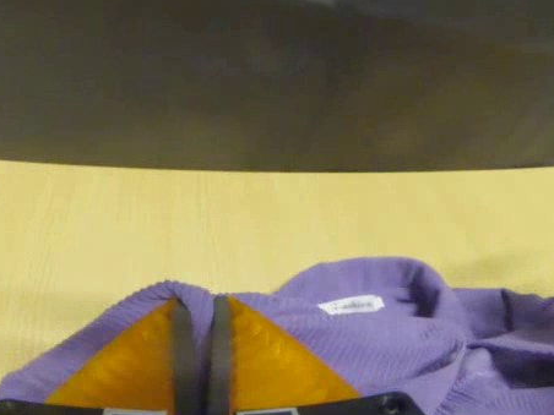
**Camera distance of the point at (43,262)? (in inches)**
9.5 in

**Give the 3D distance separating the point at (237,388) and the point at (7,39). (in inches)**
12.2 in

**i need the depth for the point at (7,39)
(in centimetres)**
22.5 cm

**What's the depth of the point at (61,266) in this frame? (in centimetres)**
24.6 cm

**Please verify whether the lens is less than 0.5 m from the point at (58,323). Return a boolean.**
true

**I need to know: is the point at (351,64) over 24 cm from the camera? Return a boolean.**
true

